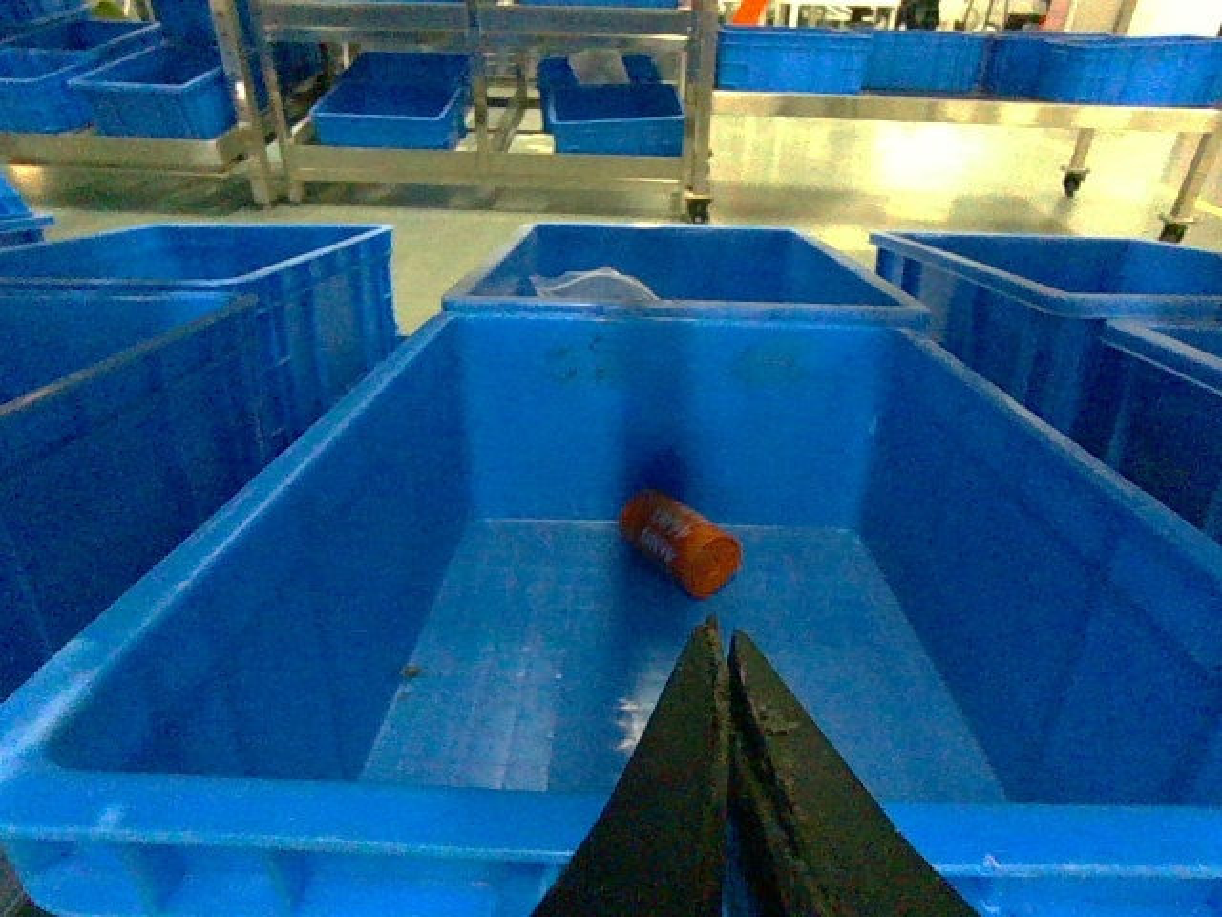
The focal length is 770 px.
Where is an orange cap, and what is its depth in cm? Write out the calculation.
Location: (678, 543)
Edge pixels: (660, 562), (702, 515)
Size in the image = √((702 − 660)² + (562 − 515)²) = 63 px
Physical size ≈ 4.1 cm
Depth = focal length × physical size ÷ size in the image = 770 × 4.1 ÷ 63 = 50.1 cm
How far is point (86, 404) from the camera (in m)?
0.38
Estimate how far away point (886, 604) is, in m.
0.49
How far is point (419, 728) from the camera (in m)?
0.39
